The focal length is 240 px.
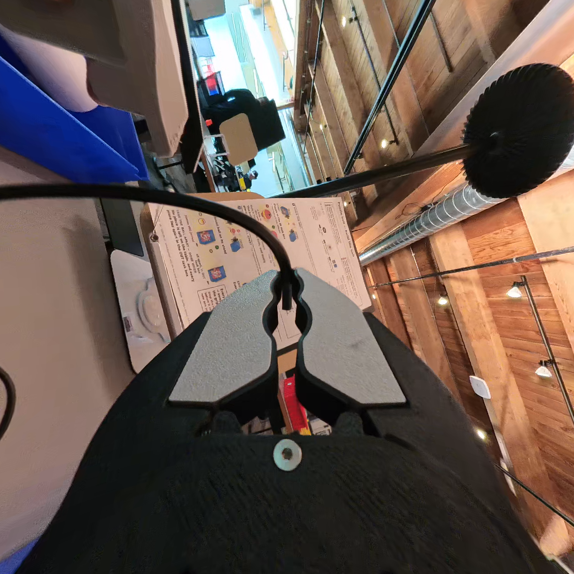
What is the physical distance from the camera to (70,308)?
30.4cm

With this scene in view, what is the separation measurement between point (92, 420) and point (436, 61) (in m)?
4.268

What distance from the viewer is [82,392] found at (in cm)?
28.7

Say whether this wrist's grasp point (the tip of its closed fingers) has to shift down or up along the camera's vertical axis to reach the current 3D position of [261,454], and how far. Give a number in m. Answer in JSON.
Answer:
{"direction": "down", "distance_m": 0.043}

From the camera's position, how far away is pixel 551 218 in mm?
1920

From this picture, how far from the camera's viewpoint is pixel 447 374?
13.916 feet

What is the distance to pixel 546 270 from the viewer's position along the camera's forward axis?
195.7 centimetres

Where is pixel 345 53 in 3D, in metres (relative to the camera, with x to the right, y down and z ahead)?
(1.109, -4.457, 4.594)

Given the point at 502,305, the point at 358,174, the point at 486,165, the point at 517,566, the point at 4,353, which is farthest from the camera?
the point at 502,305

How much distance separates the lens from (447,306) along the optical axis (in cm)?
388.9

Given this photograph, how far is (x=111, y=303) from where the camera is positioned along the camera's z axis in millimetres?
379

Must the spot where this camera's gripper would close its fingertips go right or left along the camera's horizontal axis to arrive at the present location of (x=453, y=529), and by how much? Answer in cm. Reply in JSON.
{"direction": "right", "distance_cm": 2.8}

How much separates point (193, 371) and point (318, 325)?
0.146 ft

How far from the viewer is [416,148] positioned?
3.224m

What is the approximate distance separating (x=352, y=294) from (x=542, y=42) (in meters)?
1.730

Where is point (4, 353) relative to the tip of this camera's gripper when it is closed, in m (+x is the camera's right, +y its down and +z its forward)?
(-0.261, 0.069, 0.078)

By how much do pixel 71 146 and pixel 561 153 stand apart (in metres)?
1.207

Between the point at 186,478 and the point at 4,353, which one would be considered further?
the point at 4,353

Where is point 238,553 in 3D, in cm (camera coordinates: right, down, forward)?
(-0.8, 4.2, 3.8)

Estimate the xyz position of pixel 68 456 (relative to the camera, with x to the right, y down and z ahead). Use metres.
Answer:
(-0.228, 0.177, 0.251)

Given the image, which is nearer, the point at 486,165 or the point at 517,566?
the point at 517,566

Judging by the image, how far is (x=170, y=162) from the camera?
112.61 inches

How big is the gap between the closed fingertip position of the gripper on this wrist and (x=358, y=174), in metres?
0.836

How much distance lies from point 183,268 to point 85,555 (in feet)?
1.195

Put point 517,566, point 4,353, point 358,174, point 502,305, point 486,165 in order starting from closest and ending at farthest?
point 517,566 → point 4,353 → point 358,174 → point 486,165 → point 502,305

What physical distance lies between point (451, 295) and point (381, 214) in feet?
5.242

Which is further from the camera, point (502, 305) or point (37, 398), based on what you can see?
point (502, 305)
